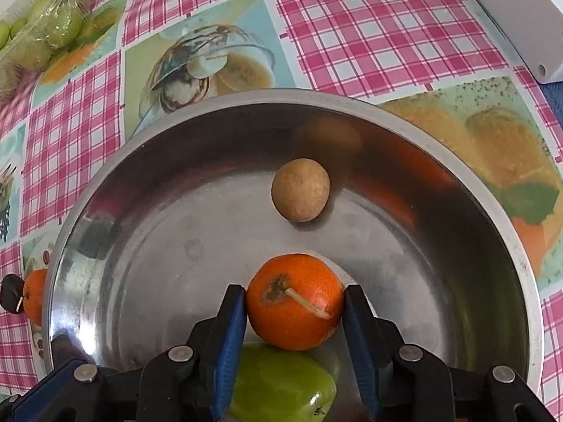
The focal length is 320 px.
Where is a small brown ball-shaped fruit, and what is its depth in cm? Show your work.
Location: (299, 189)
Opposite edges: (300, 158), (300, 222)
Apparent span = 222 - 158 = 64 px
Actual span ≈ 2.6 cm
Depth = focal length * actual span / apparent span = 320 * 2.6 / 64 = 13.0 cm
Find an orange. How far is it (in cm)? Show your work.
Location: (294, 295)
Opposite edges: (249, 284), (339, 317)
Apparent span = sqrt((339 - 249)^2 + (317 - 284)^2) = 96 px
Actual span ≈ 3.4 cm
Depth = focal length * actual span / apparent span = 320 * 3.4 / 96 = 11.3 cm
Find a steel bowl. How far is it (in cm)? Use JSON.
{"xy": [176, 219], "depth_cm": 15.7}
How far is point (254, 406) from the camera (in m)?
0.101
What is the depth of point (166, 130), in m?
0.135
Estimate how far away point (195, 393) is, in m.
0.066
